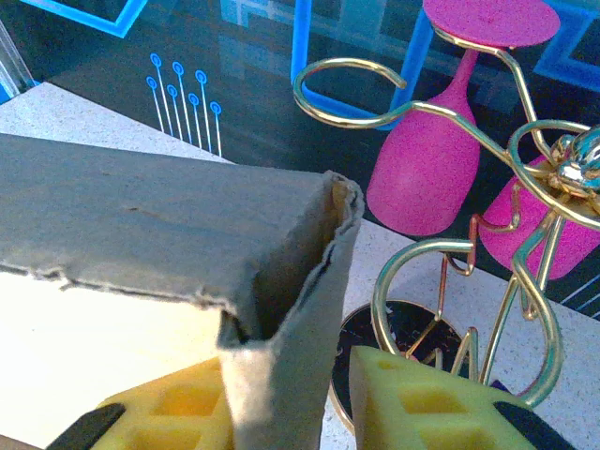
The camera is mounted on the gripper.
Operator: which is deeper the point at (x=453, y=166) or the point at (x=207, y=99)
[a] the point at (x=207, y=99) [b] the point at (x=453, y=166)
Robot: [a]
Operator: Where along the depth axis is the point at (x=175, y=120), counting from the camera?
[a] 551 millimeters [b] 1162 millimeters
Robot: [a]
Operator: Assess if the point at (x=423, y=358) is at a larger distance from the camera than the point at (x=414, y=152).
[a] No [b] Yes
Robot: [b]
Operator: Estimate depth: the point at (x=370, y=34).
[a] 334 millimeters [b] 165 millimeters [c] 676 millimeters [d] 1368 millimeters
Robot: [a]
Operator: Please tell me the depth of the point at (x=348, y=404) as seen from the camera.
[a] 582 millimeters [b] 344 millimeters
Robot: [b]
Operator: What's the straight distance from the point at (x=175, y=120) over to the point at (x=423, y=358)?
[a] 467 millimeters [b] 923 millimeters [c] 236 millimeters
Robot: [a]
